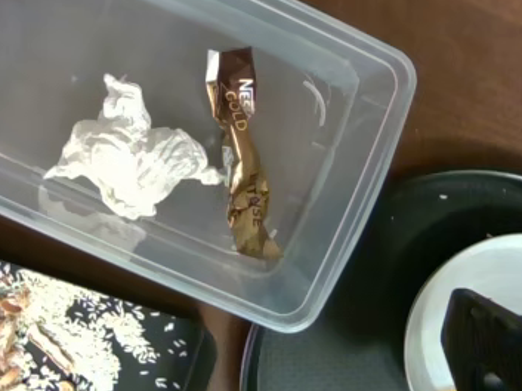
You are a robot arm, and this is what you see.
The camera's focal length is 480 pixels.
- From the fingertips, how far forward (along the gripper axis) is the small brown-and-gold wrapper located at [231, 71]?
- 26.4 centimeters
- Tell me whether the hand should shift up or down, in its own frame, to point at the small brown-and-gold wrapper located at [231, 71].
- Down
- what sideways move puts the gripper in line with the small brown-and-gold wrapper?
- Right 1.2 centimeters
